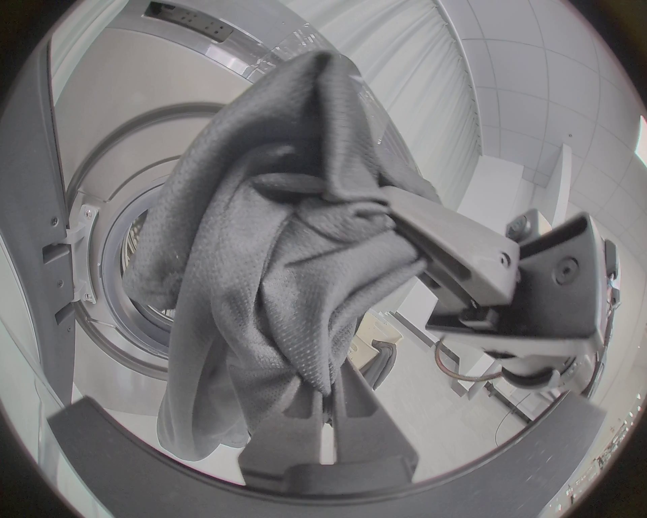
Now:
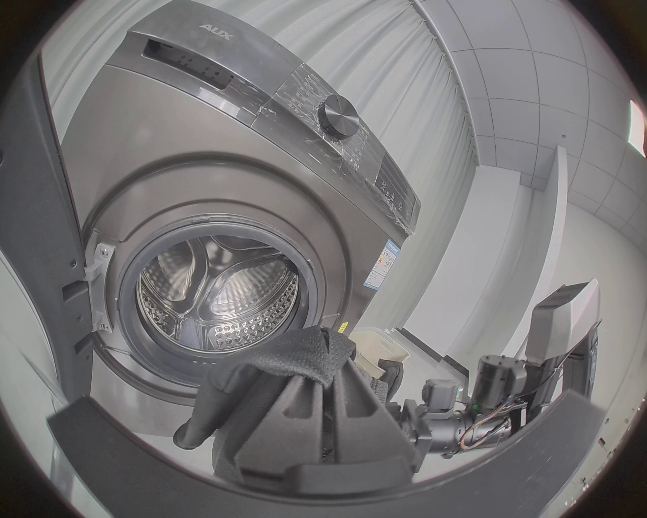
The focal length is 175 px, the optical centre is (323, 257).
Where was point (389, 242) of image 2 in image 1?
hidden
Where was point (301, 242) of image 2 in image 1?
hidden
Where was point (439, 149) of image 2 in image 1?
[443, 133]
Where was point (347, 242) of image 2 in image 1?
hidden
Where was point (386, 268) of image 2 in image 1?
hidden
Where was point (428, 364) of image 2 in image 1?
[420, 348]
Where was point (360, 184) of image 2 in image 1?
hidden
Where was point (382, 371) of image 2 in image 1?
[376, 351]
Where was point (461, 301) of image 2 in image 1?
hidden
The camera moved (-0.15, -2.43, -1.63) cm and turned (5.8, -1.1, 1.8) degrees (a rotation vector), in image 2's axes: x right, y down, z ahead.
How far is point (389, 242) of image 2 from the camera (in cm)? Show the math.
Same point in image 1: hidden, so can't triangulate
Depth ≈ 35.4 cm
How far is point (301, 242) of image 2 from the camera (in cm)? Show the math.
Same point in image 1: hidden, so can't triangulate
Depth ≈ 25.7 cm
